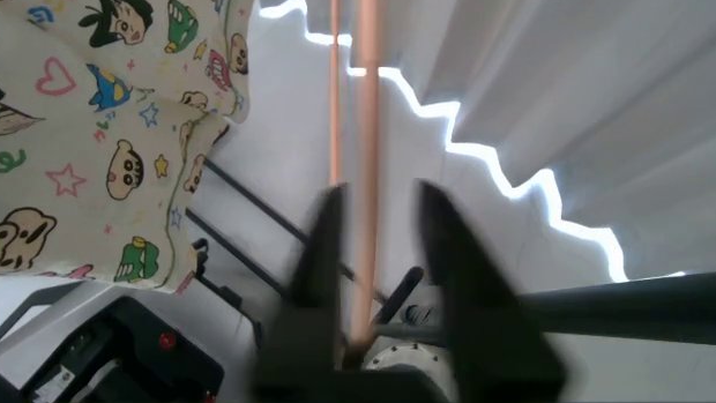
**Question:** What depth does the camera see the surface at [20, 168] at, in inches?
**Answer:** 9.8in

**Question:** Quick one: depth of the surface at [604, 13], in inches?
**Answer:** 25.4in

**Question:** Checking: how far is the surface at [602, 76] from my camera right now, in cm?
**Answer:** 74.8cm

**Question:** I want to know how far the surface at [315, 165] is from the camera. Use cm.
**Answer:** 112.2cm

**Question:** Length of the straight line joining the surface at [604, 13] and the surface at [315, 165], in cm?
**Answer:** 76.3cm

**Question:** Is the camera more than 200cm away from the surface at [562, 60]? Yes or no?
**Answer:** No

